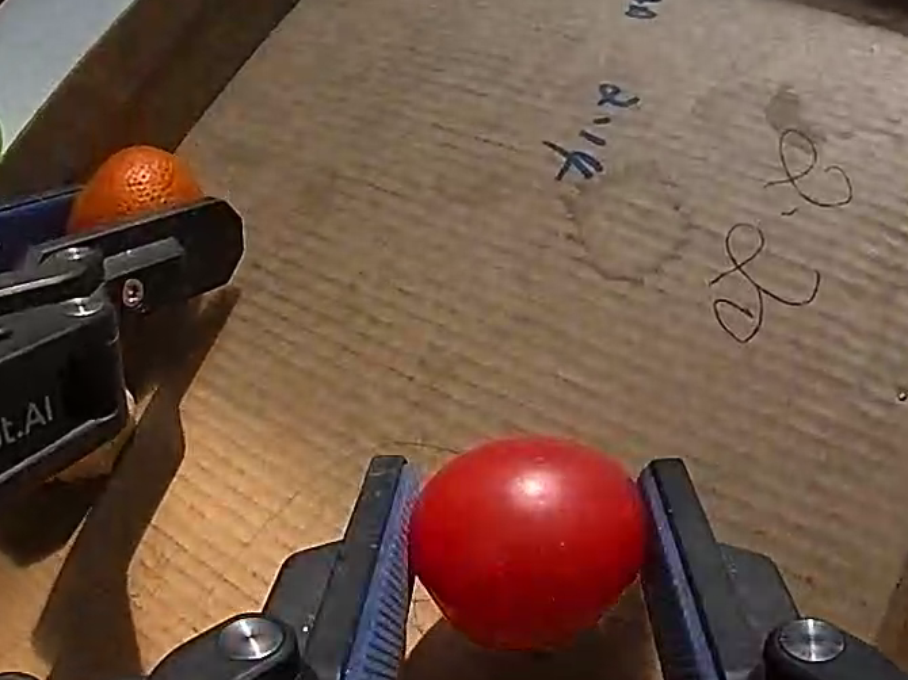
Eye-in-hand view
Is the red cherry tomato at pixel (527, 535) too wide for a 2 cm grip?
yes
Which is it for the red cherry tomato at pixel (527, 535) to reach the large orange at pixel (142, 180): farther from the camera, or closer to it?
farther
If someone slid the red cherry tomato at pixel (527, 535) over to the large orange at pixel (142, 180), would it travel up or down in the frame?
up
